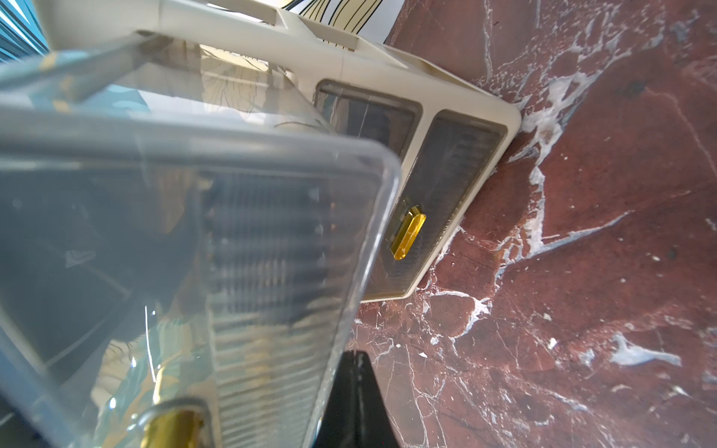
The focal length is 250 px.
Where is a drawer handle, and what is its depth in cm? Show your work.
Position in the image: (414, 218)
Edges: (394, 257), (419, 209)
Apparent size = sqrt((419 - 394)^2 + (257 - 209)^2) = 54 px
Real size ≈ 4.8 cm
Distance from the camera = focal length * real size / apparent size = 250 * 4.8 / 54 = 22.2 cm
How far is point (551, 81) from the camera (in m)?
0.168
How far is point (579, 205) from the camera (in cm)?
15.2
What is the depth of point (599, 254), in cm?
14.2
